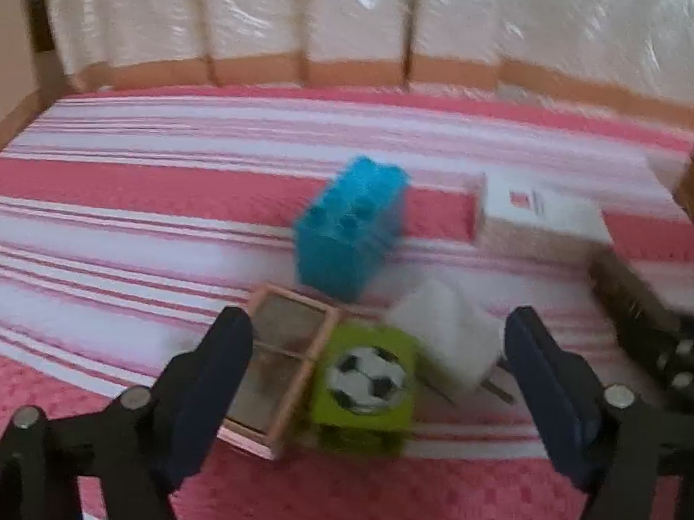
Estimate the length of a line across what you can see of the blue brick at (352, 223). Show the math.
Real span ≈ 7.4 cm
Edge pixels: (308, 285), (395, 166)
Span in the image = √((395 − 308)² + (285 − 166)²) = 147 px
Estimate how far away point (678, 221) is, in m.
0.267
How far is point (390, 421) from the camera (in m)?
0.118
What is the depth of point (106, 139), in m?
0.299
